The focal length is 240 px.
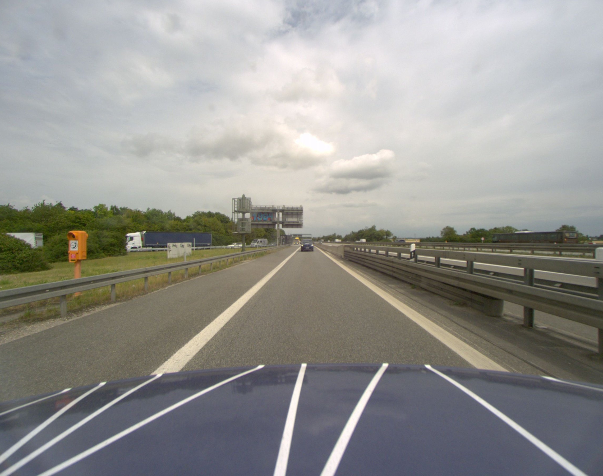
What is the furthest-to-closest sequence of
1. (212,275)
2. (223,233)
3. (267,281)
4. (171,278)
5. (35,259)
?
1. (223,233)
2. (35,259)
3. (212,275)
4. (171,278)
5. (267,281)

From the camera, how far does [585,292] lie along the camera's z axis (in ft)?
9.33

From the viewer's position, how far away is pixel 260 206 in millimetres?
64622

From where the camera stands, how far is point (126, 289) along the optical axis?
8162mm

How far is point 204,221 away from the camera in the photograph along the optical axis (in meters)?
65.3

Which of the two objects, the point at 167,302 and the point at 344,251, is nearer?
the point at 167,302

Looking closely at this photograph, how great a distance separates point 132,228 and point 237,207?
40.1 meters

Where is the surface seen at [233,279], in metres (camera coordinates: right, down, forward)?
(-2.97, 1.82, 10.52)

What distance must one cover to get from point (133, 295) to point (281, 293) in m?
4.74

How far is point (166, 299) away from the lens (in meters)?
7.09

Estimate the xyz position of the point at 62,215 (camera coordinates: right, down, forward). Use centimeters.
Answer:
(-4584, -422, 4686)

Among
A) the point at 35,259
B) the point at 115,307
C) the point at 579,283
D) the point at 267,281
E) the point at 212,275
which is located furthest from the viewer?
the point at 35,259

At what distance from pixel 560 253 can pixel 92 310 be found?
26.9 m

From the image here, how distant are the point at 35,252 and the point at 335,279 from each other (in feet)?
69.2

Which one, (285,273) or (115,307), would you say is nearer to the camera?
(115,307)

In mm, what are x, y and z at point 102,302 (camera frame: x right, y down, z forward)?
(-5554, 1807, 6734)

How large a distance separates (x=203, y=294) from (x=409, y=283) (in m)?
6.60

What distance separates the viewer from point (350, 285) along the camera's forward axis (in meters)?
8.70

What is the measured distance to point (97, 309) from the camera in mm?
6264

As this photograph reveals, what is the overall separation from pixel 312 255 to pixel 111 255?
91.4ft

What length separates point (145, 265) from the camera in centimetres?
1876

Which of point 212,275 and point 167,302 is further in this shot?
point 212,275

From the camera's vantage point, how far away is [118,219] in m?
52.4
